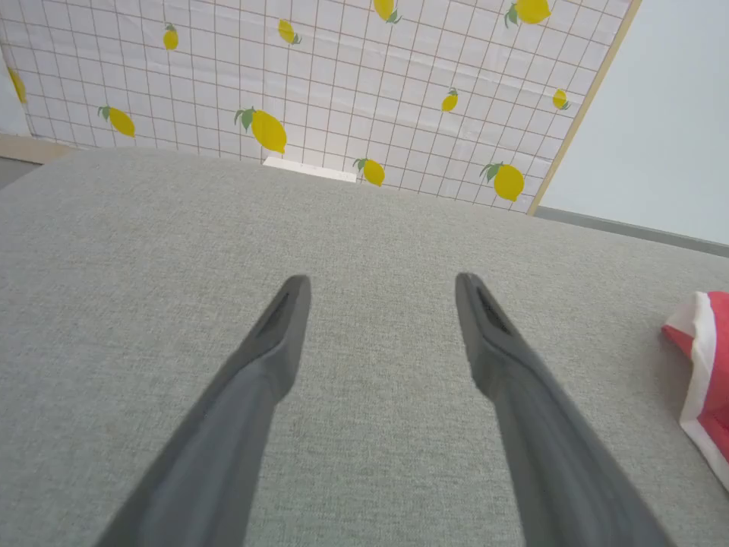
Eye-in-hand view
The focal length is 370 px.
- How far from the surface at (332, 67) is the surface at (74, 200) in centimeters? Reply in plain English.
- Straight-line distance, the surface at (74, 200) to the surface at (332, 67): 58.3 centimeters.
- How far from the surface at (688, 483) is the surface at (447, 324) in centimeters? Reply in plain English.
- Straight-line distance, the surface at (447, 324) to the surface at (688, 483): 15.0 centimeters.
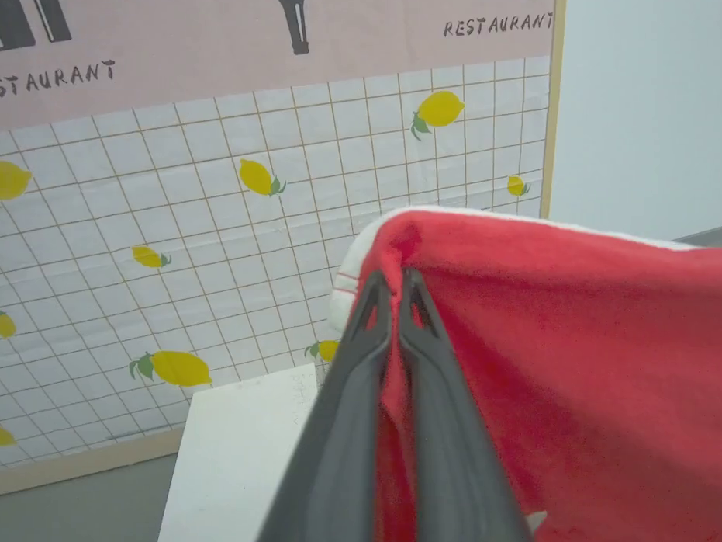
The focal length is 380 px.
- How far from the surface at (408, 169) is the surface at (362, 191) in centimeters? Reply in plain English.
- Straight-line distance, the surface at (362, 191) to the surface at (408, 169): 7.4 centimeters.
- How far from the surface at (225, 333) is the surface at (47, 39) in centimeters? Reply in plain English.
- Straight-line distance, the surface at (47, 39) to the surface at (225, 333): 42.7 centimeters.
